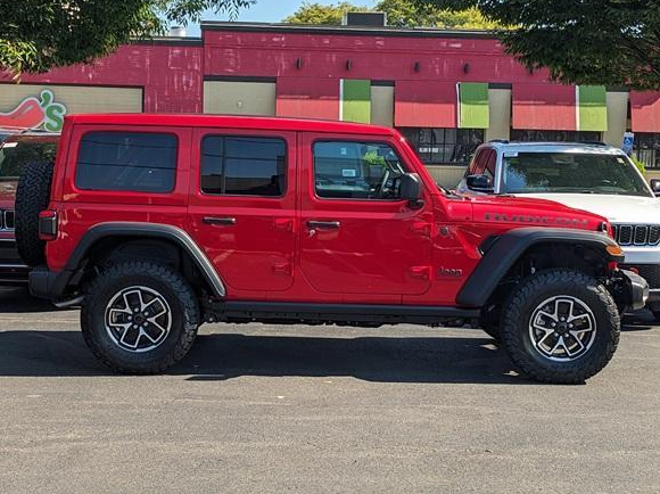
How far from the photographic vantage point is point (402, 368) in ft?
20.6

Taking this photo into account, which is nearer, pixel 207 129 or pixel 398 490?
pixel 398 490

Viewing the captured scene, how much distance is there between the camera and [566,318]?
573 cm

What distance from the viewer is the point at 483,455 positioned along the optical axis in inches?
171

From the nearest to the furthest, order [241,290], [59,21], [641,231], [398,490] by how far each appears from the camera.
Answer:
1. [398,490]
2. [241,290]
3. [641,231]
4. [59,21]

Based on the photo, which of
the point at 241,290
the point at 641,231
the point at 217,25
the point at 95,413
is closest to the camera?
the point at 95,413

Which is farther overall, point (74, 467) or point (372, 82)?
point (372, 82)

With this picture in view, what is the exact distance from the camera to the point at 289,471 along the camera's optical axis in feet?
13.3

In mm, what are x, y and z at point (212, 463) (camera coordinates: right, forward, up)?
(-640, 4147, -1178)

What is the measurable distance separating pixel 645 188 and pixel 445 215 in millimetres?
4238

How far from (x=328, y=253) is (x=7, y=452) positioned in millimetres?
2573

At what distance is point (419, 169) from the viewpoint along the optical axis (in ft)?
19.0

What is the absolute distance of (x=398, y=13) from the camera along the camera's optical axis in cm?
4690

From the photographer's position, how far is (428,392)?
5574 mm

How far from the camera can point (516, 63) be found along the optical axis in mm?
28258

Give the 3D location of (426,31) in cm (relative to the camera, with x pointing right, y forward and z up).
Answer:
(361, 2854, 810)

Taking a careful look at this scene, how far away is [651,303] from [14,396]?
5.86 metres

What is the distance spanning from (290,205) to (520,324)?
6.36 ft

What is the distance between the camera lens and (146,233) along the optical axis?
18.5ft

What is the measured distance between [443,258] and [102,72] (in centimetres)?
2519

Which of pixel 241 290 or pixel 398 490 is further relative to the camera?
pixel 241 290

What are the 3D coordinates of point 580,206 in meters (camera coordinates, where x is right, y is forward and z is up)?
(2.56, 7.76, 0.41)

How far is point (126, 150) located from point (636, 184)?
19.7 feet
